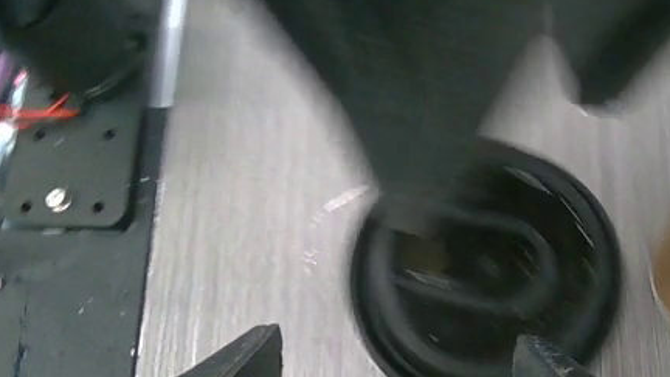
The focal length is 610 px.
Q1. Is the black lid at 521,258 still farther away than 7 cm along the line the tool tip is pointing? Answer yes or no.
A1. no

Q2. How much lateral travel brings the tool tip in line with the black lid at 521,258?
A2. About 3.8 cm to the right, I think.

